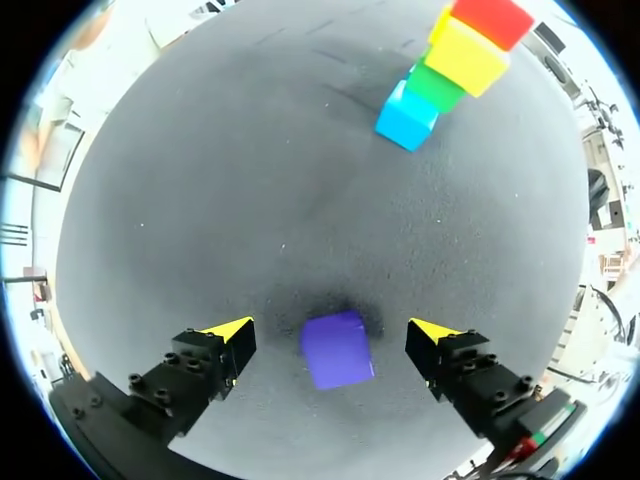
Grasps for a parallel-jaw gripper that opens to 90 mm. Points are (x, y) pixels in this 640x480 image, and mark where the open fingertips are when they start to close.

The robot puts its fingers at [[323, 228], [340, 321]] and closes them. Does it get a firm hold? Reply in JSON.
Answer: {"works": false, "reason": "finger_hits_object"}

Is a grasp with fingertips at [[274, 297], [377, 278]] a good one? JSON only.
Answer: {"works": false, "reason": "misses"}

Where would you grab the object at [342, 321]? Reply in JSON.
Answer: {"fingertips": [[290, 351], [382, 333]]}

